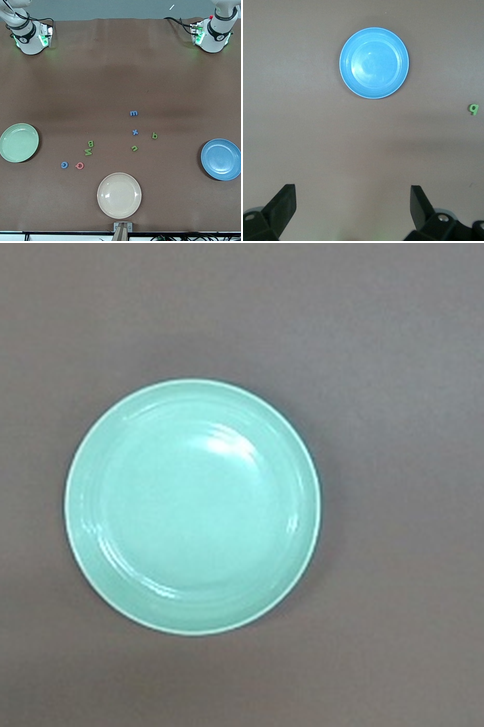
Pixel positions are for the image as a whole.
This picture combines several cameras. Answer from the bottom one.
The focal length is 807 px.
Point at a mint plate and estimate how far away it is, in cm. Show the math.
Location: (191, 506)
Endpoints: (193, 379), (193, 636)
Span in the image = 636 - 379 = 257 px
Physical span: about 20.0 cm
Distance = focal length * physical span / span in the image = 807 * 20.0 / 257 = 62.8 cm
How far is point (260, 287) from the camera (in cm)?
63.7
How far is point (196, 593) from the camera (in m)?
0.640
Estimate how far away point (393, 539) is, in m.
0.642
